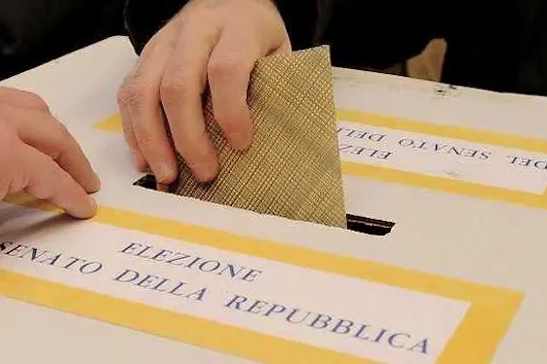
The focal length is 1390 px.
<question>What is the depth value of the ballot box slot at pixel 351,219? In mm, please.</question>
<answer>About 895 mm from the camera.</answer>
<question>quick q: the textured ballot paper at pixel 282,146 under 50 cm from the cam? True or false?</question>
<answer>false</answer>
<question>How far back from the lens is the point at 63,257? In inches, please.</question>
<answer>32.6 in.</answer>
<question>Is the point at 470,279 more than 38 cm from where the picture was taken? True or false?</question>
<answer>true</answer>
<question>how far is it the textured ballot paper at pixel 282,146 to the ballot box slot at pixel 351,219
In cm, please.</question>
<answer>About 6.6 cm.</answer>
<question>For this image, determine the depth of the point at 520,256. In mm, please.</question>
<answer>Depth: 823 mm.</answer>
